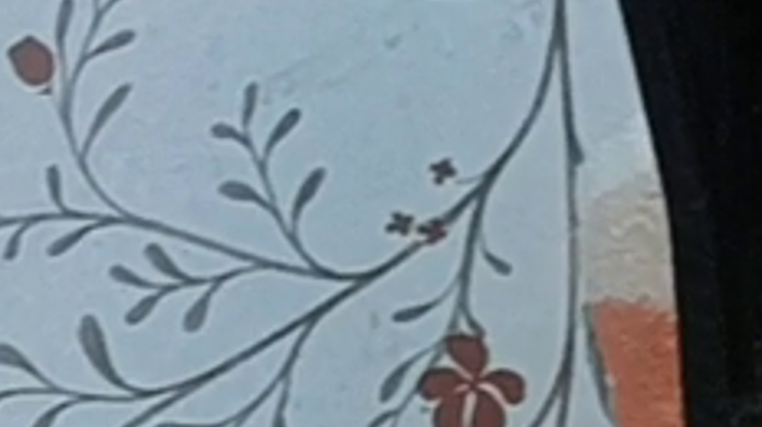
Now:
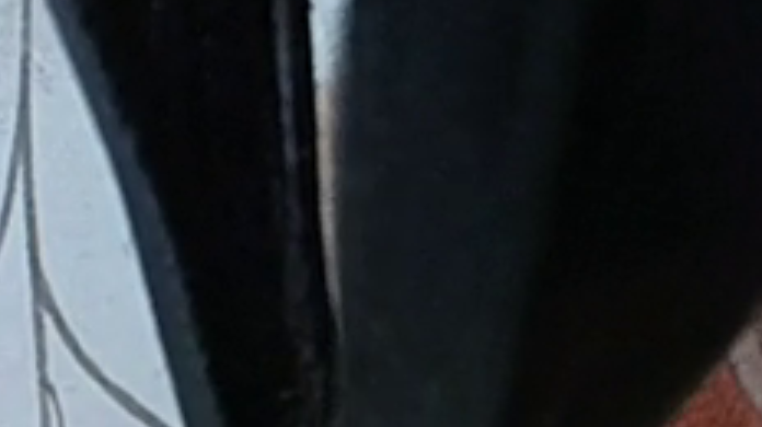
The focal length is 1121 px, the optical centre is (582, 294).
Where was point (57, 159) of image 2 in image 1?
[591, 54]
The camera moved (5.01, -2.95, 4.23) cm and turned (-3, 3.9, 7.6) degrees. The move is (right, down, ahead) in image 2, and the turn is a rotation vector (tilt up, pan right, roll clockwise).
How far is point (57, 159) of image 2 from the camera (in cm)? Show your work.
In image 1: (591, 54)
Lens distortion: too large to triangulate
Estimated depth ~ 13.1 cm
